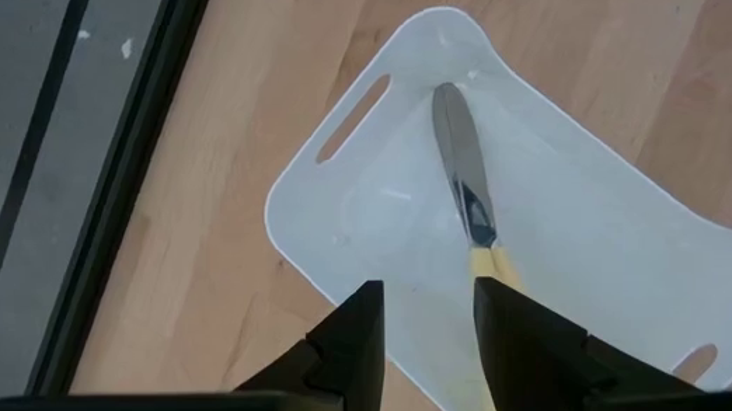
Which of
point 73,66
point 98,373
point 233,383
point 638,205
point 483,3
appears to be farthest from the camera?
point 73,66

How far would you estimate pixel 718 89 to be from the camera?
238 millimetres

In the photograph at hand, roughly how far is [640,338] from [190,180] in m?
0.302

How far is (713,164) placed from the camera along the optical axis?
0.237 metres

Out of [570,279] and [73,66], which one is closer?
[570,279]

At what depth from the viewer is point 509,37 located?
0.886 ft

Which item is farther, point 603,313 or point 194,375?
point 194,375

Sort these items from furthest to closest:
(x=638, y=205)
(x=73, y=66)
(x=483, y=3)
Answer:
(x=73, y=66), (x=483, y=3), (x=638, y=205)

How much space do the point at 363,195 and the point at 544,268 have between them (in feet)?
0.386

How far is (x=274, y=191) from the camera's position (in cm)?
30.8

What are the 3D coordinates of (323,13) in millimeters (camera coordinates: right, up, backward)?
(-28, 127, -303)

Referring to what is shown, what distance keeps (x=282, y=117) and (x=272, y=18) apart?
2.68 inches

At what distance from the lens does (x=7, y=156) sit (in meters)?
1.267

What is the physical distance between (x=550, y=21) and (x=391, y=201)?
142 millimetres

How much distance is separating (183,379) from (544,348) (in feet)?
1.032

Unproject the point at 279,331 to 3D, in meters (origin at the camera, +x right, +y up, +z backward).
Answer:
(-0.057, -0.084, -0.303)

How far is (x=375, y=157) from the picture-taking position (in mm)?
289

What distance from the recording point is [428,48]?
0.929 feet

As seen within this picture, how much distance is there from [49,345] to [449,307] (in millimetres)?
292

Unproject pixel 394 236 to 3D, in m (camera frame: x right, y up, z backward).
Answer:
(0.018, -0.019, -0.283)

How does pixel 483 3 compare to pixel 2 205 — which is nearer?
pixel 483 3

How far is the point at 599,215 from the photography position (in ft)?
0.826

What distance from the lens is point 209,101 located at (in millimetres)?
323
